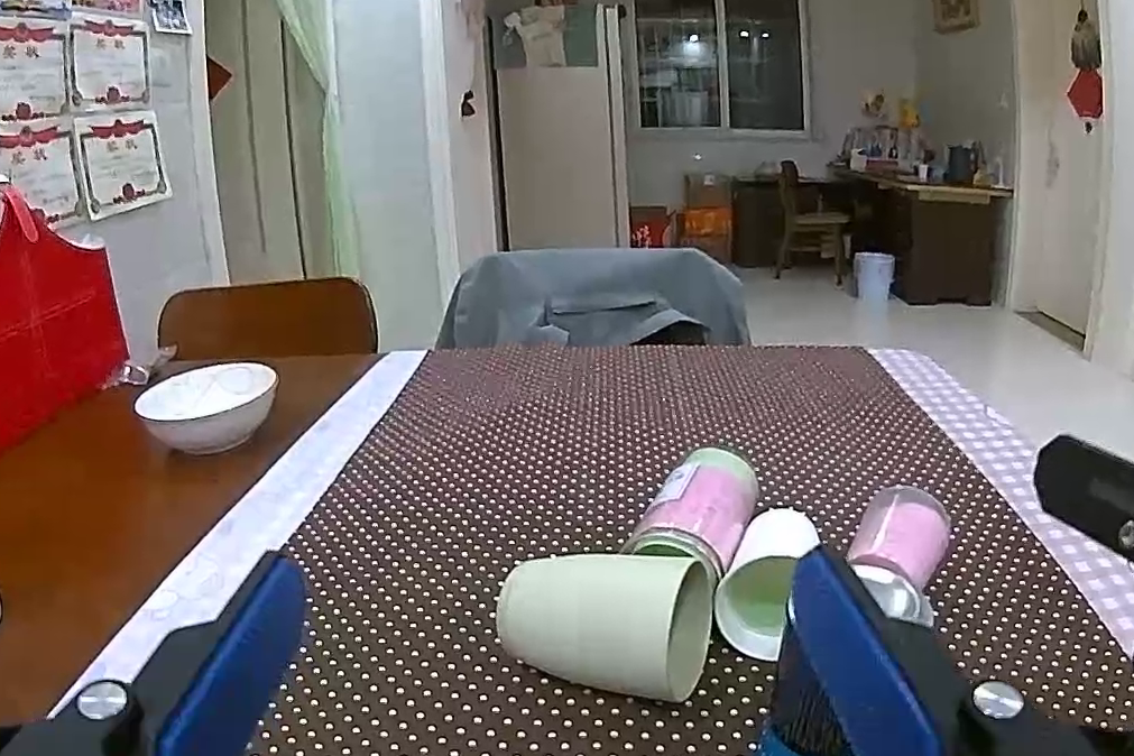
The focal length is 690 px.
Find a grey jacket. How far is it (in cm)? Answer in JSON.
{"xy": [536, 296], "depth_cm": 116.6}
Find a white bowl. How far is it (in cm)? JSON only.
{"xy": [205, 423], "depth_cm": 64.9}
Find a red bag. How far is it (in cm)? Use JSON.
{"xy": [31, 337], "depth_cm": 74.8}
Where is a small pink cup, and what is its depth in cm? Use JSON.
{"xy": [904, 534], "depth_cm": 38.2}
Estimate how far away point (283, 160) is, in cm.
231.7
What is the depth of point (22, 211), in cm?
70.6
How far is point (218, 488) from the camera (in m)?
0.602
